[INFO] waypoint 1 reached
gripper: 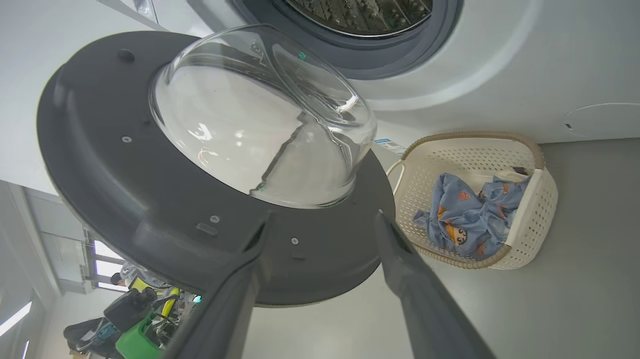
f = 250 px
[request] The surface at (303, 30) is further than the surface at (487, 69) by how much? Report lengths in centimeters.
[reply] ~13.6 cm.
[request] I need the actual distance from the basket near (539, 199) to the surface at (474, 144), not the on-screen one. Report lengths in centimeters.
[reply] ~15.8 cm.
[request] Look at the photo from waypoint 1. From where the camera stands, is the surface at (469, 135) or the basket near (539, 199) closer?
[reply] The basket near (539, 199).
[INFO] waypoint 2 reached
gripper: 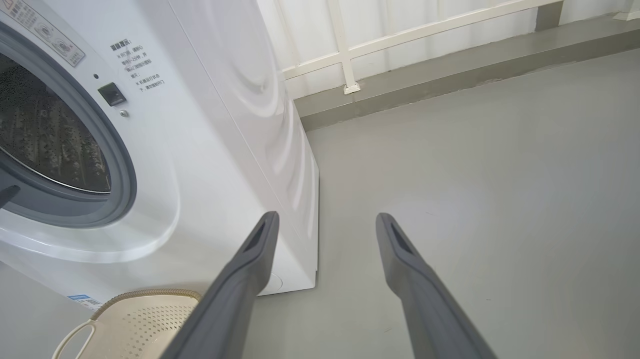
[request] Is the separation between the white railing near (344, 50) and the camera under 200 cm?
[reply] Yes.
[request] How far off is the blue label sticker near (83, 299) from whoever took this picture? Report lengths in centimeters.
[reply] ~54.3 cm.
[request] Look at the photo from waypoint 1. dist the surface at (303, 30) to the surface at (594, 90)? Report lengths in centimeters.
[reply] ~44.5 cm.
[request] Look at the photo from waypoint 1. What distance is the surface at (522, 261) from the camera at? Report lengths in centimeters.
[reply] ~38.2 cm.
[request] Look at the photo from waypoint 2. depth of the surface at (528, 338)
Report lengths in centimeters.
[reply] ~35.2 cm.
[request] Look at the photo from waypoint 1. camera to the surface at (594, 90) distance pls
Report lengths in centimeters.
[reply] ~29.7 cm.
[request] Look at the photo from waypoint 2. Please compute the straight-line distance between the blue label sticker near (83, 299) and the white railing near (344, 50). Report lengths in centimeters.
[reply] ~111.9 cm.
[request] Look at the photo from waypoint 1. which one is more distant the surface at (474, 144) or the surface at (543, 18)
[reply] The surface at (474, 144).
